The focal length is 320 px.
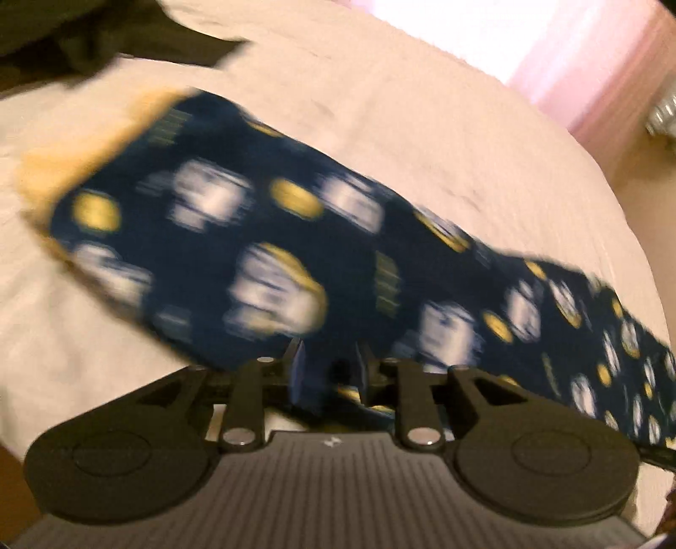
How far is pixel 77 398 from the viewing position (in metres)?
0.124

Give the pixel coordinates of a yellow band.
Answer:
(60,172)

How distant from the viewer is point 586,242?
1.666 feet

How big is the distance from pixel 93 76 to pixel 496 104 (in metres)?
1.073

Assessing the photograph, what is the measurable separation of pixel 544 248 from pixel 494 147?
0.268 meters

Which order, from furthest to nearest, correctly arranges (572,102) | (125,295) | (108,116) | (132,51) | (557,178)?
(572,102) > (557,178) > (132,51) > (108,116) > (125,295)

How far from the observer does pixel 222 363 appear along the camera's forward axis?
160mm

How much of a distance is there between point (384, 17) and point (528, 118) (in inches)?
41.32

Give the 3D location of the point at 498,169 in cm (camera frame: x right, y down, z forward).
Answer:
(30.8, -18.0, 49.1)

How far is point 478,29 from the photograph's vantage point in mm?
1226

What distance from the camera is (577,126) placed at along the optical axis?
53.68 inches

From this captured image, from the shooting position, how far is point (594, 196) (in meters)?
0.746

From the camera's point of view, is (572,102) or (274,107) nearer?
(274,107)

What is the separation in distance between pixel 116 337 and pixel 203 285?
6.2 centimetres

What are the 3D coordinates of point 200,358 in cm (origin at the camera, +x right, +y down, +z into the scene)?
(-7.0, 4.9, 15.9)

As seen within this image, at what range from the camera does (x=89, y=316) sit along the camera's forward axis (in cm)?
14.5

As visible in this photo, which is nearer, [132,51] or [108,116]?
[108,116]

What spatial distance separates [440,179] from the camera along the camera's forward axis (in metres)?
0.386
